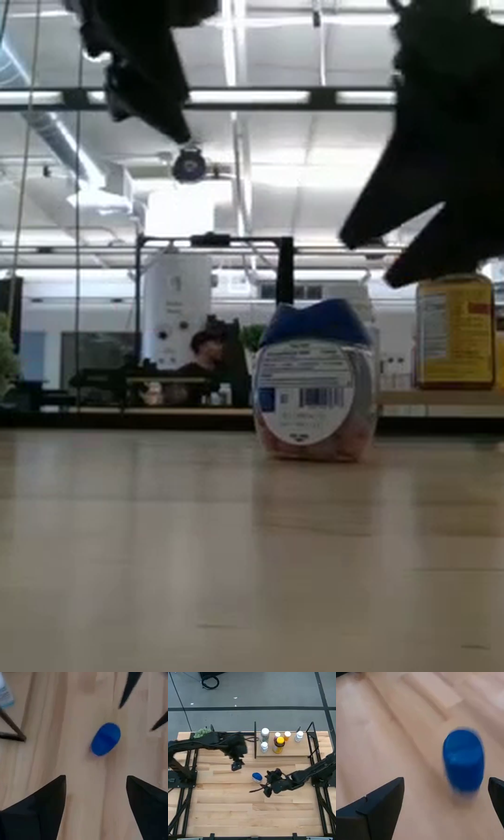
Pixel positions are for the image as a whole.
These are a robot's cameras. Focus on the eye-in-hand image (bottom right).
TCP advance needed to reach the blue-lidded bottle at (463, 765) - 0.030 m
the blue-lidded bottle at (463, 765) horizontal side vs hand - right
